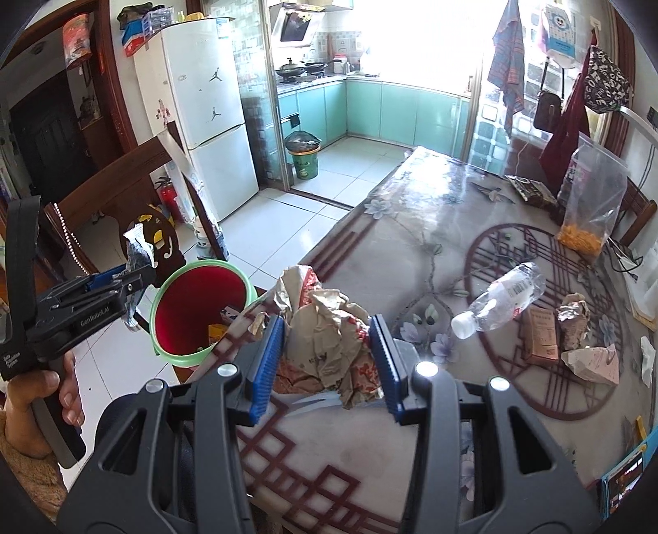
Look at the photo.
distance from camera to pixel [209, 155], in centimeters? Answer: 142.5 centimeters
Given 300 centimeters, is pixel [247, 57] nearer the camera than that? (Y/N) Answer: Y
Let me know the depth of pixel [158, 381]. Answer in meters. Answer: 0.065 meters
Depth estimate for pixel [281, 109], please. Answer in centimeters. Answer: 180.3 centimeters
